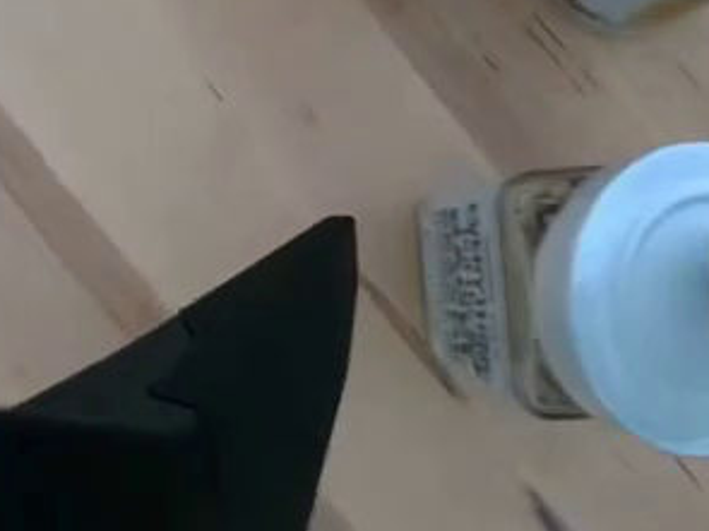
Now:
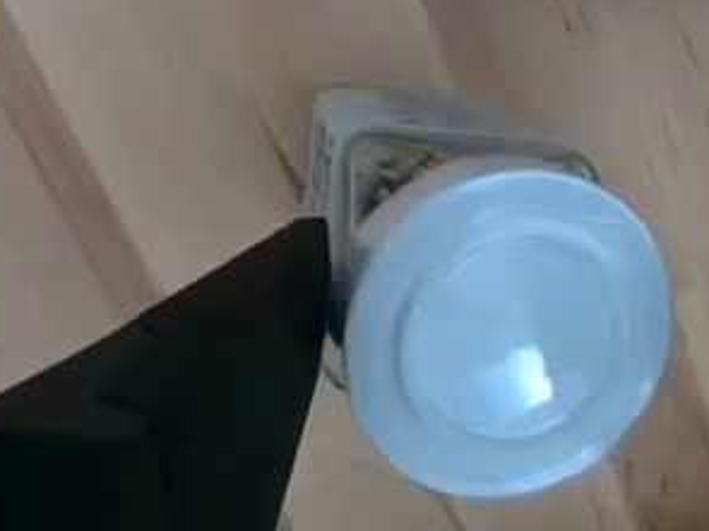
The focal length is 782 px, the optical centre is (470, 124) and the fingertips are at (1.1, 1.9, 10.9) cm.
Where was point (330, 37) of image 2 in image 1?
[373, 156]
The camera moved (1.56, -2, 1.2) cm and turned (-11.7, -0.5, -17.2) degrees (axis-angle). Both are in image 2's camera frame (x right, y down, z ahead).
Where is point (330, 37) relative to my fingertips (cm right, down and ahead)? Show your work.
Match in image 1: (373, 156)
Lens distortion: small
With the camera's turn undone = (373, 156) rotated by (11.7, 0.5, 17.2) degrees = (397, -32)
Disparity in y = -32 - 37 = -69 px
Pixels from centre = -32 - 124 = -156 px
Depth = (focal length · move down - pixels from centre · move ahead) / disparity = (782 · (-2) - (-156) · 1.2) / (-69) = (-1564 - (-187.2)) / (-69) = -1376.8 / (-69) = 20.0 cm
Right of the camera = (x - centre x) · depth / focal length = (330 - 470) · 20.0 / 782 = -3.6 cm
Down from the camera = (y - centre y) · depth / focal length = (37 - 124) · 20.0 / 782 = -2.2 cm
Offset = (right, down, depth) - fingertips = (-3.6, -2.2, 20.0) - (1.1, 1.9, 10.9) = (-4.7, -4.1, 9.1) cm
Between the fingers? no
